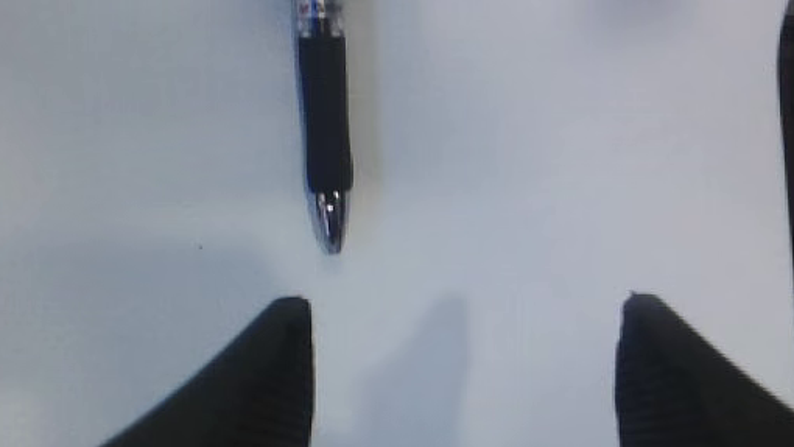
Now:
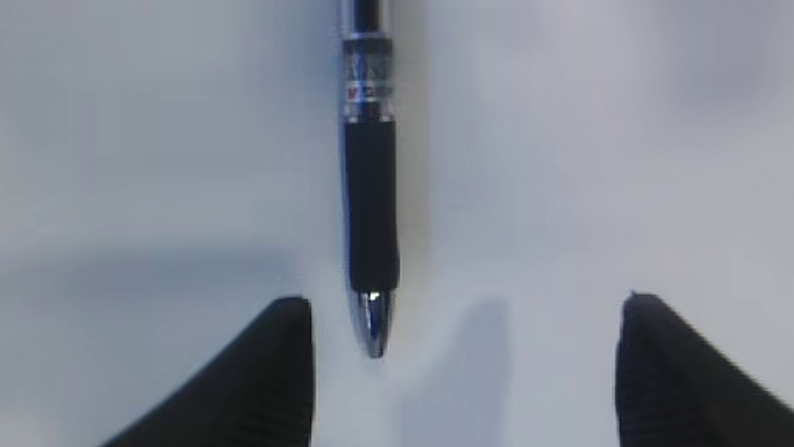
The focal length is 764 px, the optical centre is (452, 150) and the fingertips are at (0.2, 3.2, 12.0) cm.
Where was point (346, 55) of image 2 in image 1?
out of view
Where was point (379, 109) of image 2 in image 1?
[329, 25]
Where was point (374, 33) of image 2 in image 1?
out of view
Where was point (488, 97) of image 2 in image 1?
[428, 17]
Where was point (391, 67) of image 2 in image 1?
out of view
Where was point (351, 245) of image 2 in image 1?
[307, 150]
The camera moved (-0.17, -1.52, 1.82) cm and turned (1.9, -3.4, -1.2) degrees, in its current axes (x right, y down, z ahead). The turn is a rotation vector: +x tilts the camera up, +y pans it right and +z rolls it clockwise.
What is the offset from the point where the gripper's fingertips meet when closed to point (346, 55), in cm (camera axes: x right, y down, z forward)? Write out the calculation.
Same point in image 1: out of view, so can't triangulate
Depth by eye ≈ 16.3 cm
Right of the camera = (x - centre x) * depth / focal length = (346 - 452) * 16.3 / 764 = -2.3 cm
Down from the camera = (y - centre y) * depth / focal length = (55 - 150) * 16.3 / 764 = -2.0 cm
Offset = (right, down, depth) - fingertips = (-2.3, -2.0, 16.3) - (0.2, 3.2, 12.0) = (-2.5, -5.2, 4.3) cm
Between the fingers? no
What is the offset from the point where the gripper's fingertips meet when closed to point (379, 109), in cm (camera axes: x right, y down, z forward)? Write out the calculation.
Same point in image 1: (329, 25)
Lens distortion: small
Corrected for the turn = (329, 25) rotated by (-1.9, 3.4, 1.2) degrees = (378, 50)
Disparity in y = 50 - 109 = -59 px
Pixels from centre = 50 - 150 = -100 px
Depth = (focal length * move down - pixels from centre * move ahead) / disparity = (764 * (-1.52) - (-100) * 1.82) / (-59) = (-1161.28 - (-182)) / (-59) = -979.28 / (-59) = 16.6 cm
Right of the camera = (x - centre x) * depth / focal length = (379 - 452) * 16.6 / 764 = -1.6 cm
Down from the camera = (y - centre y) * depth / focal length = (109 - 150) * 16.6 / 764 = -0.9 cm
Offset = (right, down, depth) - fingertips = (-1.6, -0.9, 16.6) - (0.2, 3.2, 12.0) = (-1.8, -4.1, 4.6) cm
Between the fingers? no
